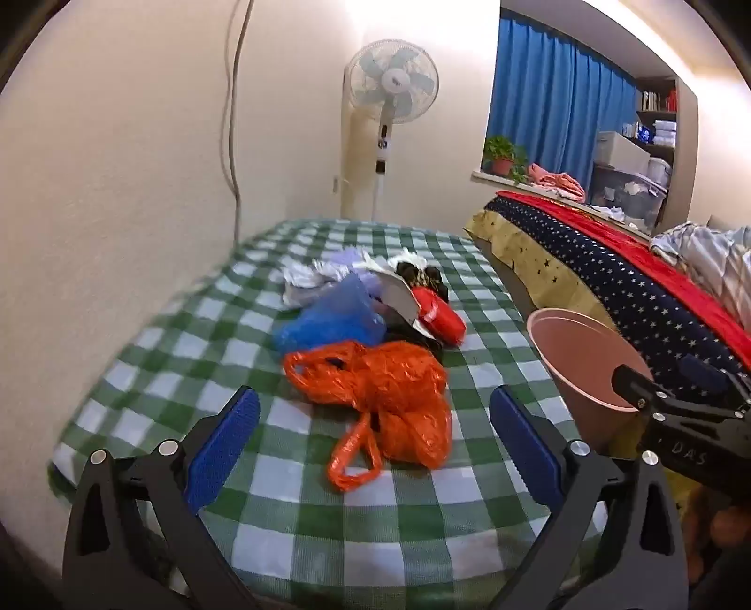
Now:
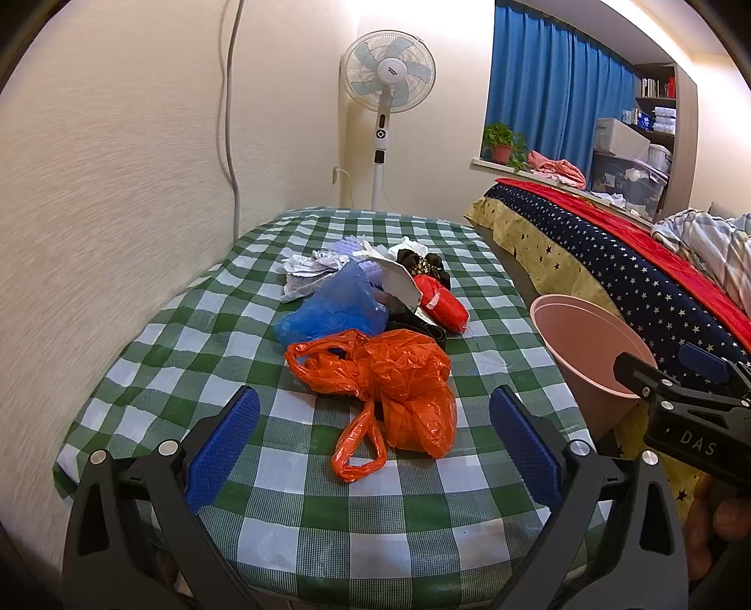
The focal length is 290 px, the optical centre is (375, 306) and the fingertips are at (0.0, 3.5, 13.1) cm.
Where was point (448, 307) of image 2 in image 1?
[446, 320]
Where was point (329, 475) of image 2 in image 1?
[324, 484]
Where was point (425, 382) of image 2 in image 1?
[422, 394]
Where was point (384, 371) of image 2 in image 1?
[382, 383]
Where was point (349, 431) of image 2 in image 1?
[345, 441]
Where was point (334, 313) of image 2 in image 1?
[333, 323]
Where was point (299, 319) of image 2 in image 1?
[298, 329]
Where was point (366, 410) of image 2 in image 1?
[363, 421]
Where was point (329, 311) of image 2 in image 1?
[328, 321]
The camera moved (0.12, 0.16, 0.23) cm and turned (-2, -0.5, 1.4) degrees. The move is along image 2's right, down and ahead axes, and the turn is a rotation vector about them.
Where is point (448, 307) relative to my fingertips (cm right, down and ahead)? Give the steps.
Same point in image 1: (446, 320)
Lens distortion: small
With the camera's turn undone = (446, 320) rotated by (2, 0.5, -1.4) degrees = (449, 308)
Disparity in x = 449 − 448 = 1 px, too small to triangulate
Depth by eye ≈ 29.5 cm
Right of the camera ≈ 7.6 cm
Down from the camera ≈ 0.1 cm
Offset = (right, down, depth) − fingertips = (7.6, 0.1, 29.5) − (0.0, 3.5, 13.1) = (7.6, -3.4, 16.4) cm
Would the fingertips close on that exact spot? no
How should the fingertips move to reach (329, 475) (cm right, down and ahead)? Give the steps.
Same point in image 1: (324, 484)
Lens distortion: too large to triangulate
Depth by eye ≈ 16.0 cm
Right of the camera ≈ -3.0 cm
Down from the camera ≈ 10.8 cm
Offset = (right, down, depth) − fingertips = (-3.0, 10.8, 16.0) − (0.0, 3.5, 13.1) = (-3.0, 7.3, 2.9) cm
Would the fingertips close on that exact spot? no
